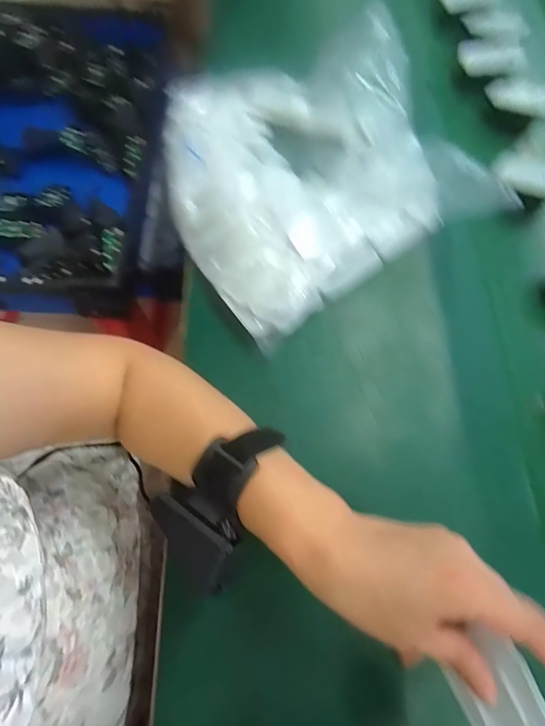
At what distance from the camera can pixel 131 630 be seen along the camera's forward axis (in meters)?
0.351

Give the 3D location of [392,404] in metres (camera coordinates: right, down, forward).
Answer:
(0.113, 0.038, 0.379)

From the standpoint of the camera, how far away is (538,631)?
200 mm

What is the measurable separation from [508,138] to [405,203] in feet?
0.807

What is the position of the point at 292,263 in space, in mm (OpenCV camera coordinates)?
(19, -91, 361)

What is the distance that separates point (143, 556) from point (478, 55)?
2.207 feet

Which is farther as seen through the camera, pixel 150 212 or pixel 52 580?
pixel 150 212

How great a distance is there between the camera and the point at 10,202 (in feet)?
1.897

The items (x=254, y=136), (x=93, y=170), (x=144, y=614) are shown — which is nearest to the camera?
(x=144, y=614)

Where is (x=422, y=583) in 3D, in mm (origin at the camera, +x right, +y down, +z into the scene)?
(74, 108, 203)

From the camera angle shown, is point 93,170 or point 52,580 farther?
point 93,170

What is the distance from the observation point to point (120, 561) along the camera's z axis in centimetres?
36.4

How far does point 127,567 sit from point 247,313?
252 mm

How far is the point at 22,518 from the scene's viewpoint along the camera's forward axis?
0.734 ft

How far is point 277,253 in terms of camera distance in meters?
0.361

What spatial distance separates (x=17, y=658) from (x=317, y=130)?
1.718ft

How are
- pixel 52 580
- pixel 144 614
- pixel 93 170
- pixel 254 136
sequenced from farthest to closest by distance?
pixel 93 170 → pixel 254 136 → pixel 144 614 → pixel 52 580

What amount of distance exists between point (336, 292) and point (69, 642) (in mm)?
347

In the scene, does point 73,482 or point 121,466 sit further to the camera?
point 121,466

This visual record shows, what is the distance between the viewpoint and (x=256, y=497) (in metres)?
0.239

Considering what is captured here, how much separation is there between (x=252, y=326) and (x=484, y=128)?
42.0 cm

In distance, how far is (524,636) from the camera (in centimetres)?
20.3

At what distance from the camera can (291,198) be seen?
15.44 inches
